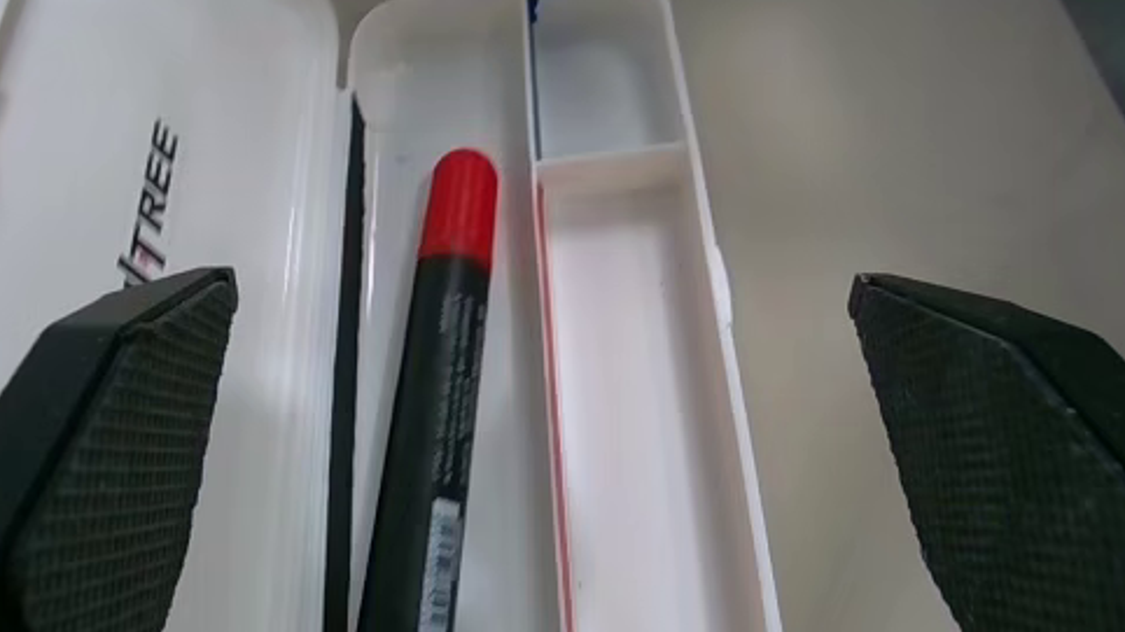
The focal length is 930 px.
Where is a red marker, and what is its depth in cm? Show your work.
Pixel: (423, 558)
Edges: (391, 426), (472, 436)
Size in pixels = √((472 - 391)² + (436 - 426)²) = 82 px
True size ≈ 1.7 cm
Distance from the camera = focal length × true size / size in pixels = 930 × 1.7 / 82 = 19.3 cm
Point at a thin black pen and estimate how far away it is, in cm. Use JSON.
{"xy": [351, 369], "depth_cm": 21.2}
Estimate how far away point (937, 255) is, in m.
0.196
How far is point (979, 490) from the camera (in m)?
0.075
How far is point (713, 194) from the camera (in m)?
0.215
